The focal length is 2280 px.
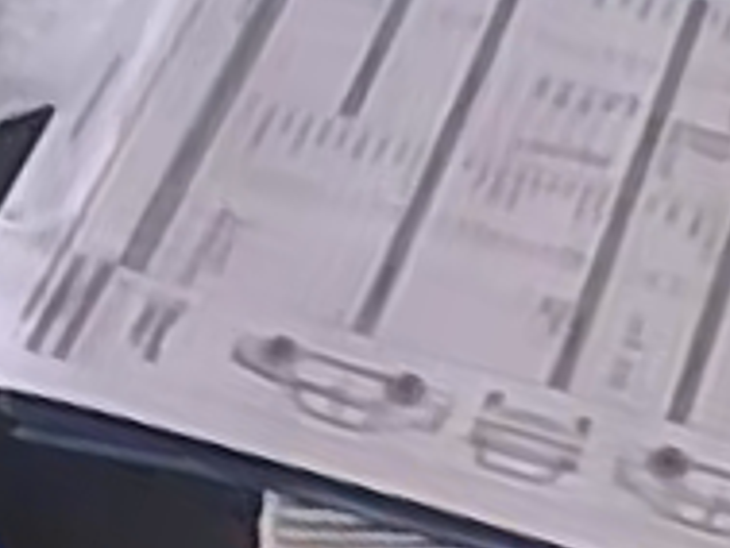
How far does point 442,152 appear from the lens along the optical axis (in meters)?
0.69

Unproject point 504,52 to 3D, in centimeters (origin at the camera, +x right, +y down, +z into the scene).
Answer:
(4.3, -6.9, 71.2)

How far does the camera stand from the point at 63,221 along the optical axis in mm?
679

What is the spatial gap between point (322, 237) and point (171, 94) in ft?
0.24

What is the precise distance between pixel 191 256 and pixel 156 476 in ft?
0.23

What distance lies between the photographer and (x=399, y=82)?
27.90 inches

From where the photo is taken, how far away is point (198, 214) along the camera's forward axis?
674 millimetres

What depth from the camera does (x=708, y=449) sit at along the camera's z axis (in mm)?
619

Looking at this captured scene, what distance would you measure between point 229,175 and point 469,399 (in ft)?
0.36

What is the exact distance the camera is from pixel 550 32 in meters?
0.72

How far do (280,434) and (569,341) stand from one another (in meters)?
0.09

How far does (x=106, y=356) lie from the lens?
2.114 ft

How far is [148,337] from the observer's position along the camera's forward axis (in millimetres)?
646

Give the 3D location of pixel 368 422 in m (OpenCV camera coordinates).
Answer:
(0.001, 0.041, 0.627)

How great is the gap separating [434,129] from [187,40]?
0.09m

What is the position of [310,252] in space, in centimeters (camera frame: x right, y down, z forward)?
(-1.6, -0.6, 66.4)

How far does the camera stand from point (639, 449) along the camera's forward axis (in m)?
0.62

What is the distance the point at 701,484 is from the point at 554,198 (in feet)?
0.35
